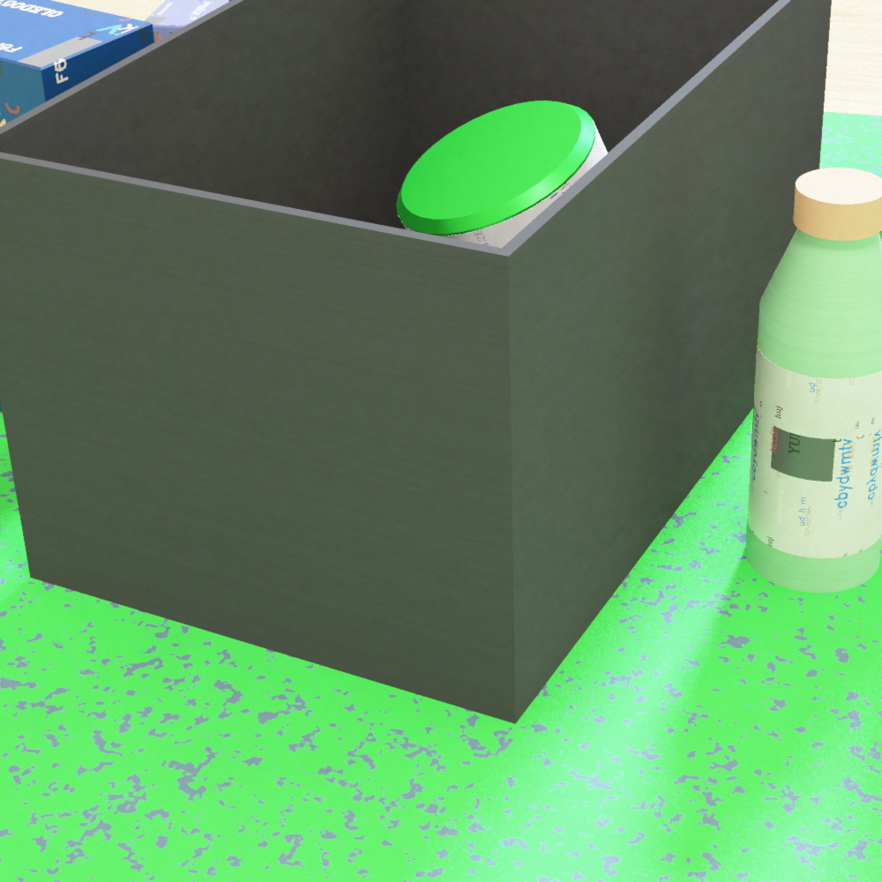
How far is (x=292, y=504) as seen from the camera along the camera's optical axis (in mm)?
644

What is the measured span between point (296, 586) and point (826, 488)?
18.7 centimetres

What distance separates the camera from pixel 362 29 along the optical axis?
0.852 m

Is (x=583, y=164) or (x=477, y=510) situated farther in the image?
(x=583, y=164)

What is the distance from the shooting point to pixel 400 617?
645 mm

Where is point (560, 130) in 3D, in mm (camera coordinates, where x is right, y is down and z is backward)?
(47, -121, -761)

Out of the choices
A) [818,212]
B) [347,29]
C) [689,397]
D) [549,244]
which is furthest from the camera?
[347,29]

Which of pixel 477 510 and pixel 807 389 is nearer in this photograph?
pixel 477 510

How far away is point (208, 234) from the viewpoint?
0.605m

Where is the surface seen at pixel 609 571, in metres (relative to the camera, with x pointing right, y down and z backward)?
(0.060, 0.047, -0.695)

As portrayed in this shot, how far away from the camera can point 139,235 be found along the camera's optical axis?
0.619 m

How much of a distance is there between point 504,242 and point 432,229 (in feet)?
0.095

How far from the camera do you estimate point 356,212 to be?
2.896ft

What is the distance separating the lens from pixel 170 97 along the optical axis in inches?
28.86

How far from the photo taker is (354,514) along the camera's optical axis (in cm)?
63.3

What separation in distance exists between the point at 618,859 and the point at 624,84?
384mm

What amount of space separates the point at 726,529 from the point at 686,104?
0.168 metres

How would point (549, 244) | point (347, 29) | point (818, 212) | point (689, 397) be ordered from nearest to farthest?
point (549, 244) < point (818, 212) < point (689, 397) < point (347, 29)

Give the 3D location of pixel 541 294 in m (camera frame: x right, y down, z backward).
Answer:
(0.030, -0.044, -0.585)

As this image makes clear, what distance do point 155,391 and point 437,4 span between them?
11.88 inches

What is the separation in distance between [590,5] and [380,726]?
1.153 feet

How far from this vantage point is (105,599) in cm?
71.1

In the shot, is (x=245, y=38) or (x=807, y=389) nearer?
(x=807, y=389)
